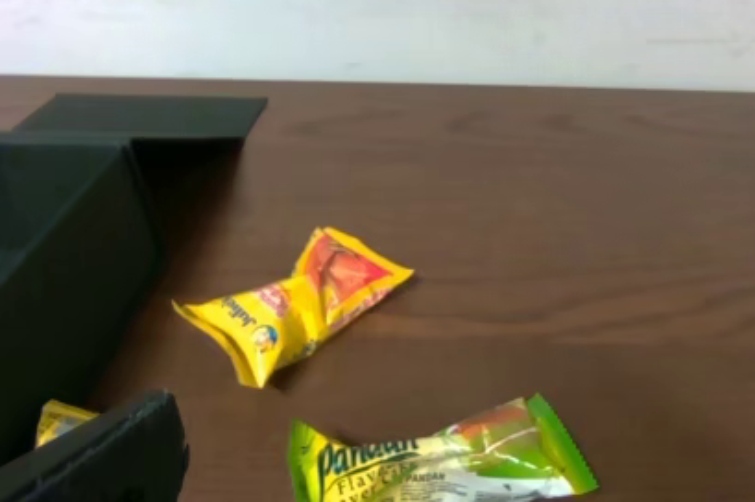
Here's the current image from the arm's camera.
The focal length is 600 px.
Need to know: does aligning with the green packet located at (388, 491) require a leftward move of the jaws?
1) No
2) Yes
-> 2
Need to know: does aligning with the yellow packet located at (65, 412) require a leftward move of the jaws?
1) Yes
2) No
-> 1
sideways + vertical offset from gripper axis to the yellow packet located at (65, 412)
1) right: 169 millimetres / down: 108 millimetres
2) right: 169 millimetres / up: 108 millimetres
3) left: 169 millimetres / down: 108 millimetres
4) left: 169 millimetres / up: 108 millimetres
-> 3
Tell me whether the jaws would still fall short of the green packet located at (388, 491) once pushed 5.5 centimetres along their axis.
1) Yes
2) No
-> 1
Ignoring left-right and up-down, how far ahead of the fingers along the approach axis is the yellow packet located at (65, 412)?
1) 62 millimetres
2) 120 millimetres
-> 2
